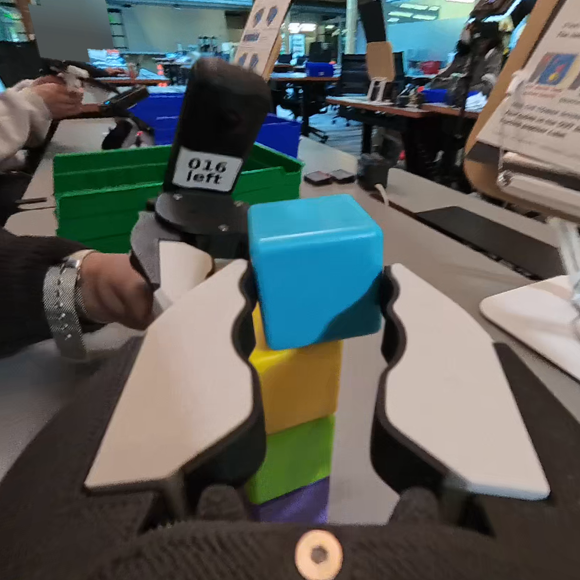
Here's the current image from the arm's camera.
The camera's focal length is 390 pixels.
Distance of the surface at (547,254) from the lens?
approx. 489 millimetres

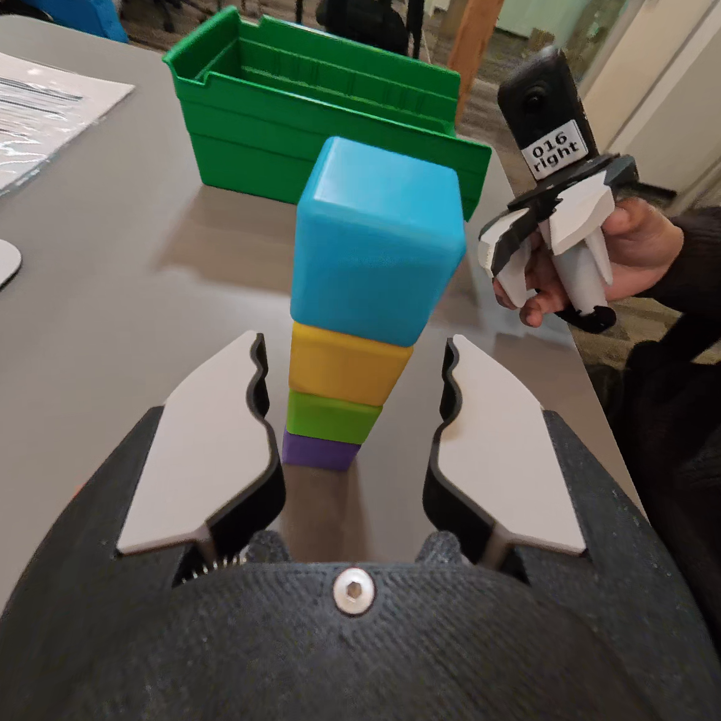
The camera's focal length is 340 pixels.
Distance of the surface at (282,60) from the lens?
approx. 416 millimetres

